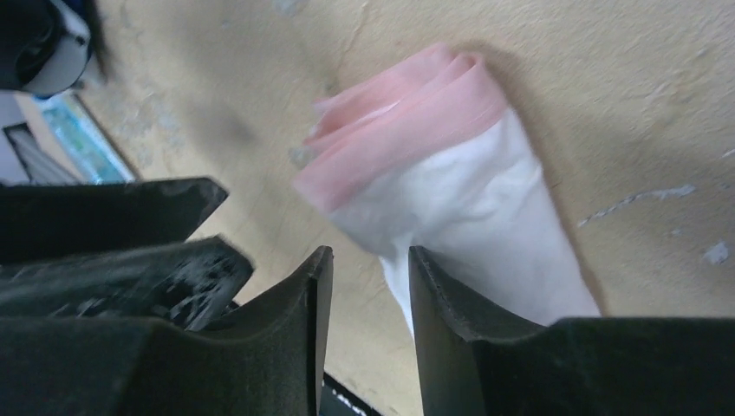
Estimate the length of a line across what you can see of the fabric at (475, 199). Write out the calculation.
Actual size ≈ 6.4 cm
Opposite edges: (370, 252), (541, 167)
Size in pixels = √((541 - 370)² + (252 - 167)²) = 191 px
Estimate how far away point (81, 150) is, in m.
0.292
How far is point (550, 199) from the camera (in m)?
0.113
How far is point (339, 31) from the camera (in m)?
0.130
